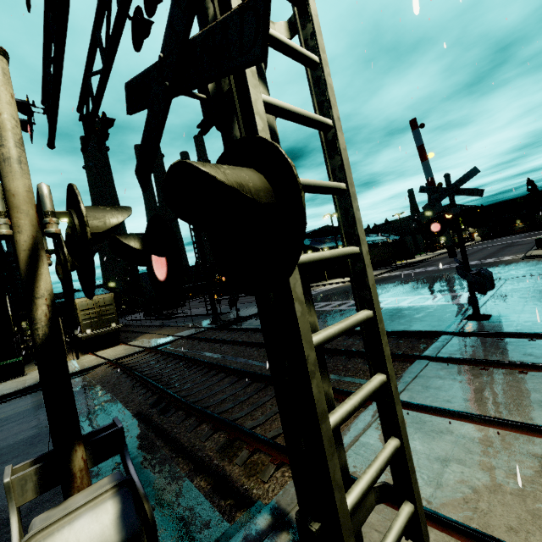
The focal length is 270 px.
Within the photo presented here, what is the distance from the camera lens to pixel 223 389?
8.25 metres

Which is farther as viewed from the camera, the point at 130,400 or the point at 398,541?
the point at 130,400

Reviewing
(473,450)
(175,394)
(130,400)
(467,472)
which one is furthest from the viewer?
(130,400)

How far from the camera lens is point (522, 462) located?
3.43m

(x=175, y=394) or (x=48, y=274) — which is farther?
(x=175, y=394)

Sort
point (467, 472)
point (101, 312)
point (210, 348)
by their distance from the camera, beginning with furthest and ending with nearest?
1. point (101, 312)
2. point (210, 348)
3. point (467, 472)

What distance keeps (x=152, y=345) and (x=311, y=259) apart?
60.1ft

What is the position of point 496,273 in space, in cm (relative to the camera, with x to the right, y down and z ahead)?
(1598, 21, 1919)

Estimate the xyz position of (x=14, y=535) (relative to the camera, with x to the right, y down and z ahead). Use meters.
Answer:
(-1.68, 1.74, 1.78)

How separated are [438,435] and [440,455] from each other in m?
0.44

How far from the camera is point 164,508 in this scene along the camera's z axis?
4.24m

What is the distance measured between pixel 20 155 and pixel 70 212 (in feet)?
3.03

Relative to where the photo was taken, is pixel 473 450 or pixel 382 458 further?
pixel 473 450

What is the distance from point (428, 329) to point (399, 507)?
9645 millimetres

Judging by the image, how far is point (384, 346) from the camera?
6.38 ft

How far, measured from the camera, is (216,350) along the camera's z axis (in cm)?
1374

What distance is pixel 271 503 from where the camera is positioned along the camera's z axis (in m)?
3.57

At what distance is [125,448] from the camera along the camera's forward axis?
7.63ft

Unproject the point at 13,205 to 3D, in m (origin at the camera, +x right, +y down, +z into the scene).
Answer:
(-1.93, -0.49, 2.02)

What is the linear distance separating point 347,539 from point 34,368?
25.4 meters

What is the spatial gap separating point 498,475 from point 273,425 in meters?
3.73

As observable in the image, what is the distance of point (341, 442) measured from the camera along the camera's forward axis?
200 cm

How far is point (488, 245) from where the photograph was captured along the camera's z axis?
5509cm
